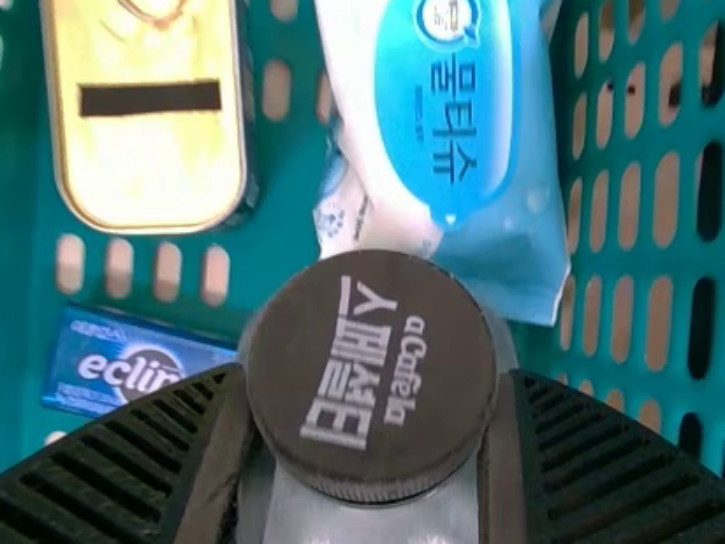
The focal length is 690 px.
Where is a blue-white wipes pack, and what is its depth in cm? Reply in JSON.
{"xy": [449, 108], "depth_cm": 21.1}
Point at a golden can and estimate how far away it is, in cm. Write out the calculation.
Location: (141, 90)
Opposite edges: (49, 79), (248, 62)
Span in the image = √((248 - 49)² + (79 - 62)²) = 200 px
Actual span ≈ 5.9 cm
Depth = focal length · actual span / span in the image = 690 · 5.9 / 200 = 20.4 cm
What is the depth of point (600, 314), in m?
0.216
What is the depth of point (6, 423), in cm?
24.5
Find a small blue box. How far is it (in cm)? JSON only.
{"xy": [122, 363], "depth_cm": 23.8}
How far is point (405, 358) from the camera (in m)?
0.109
